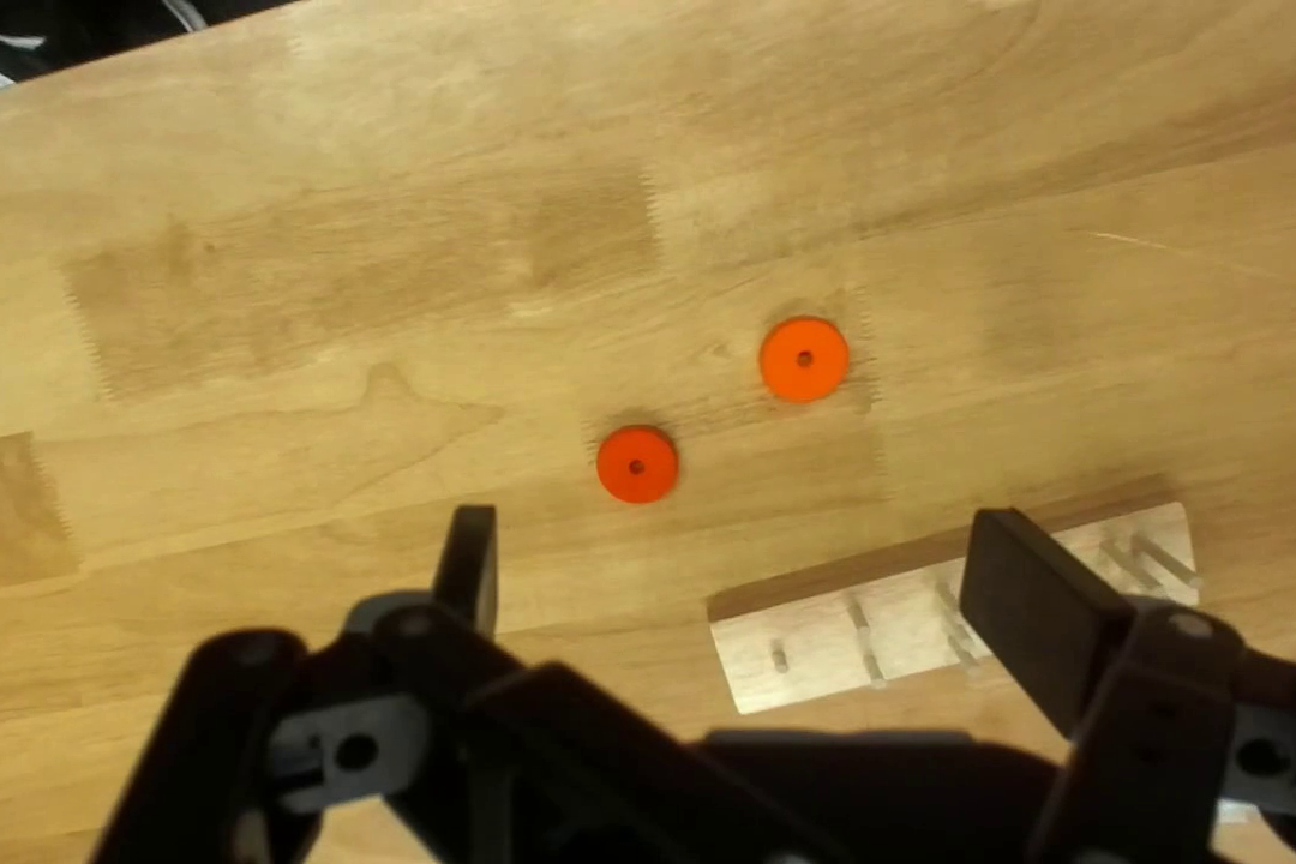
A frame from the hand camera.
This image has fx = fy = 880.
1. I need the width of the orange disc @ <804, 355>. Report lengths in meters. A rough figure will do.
0.04 meters
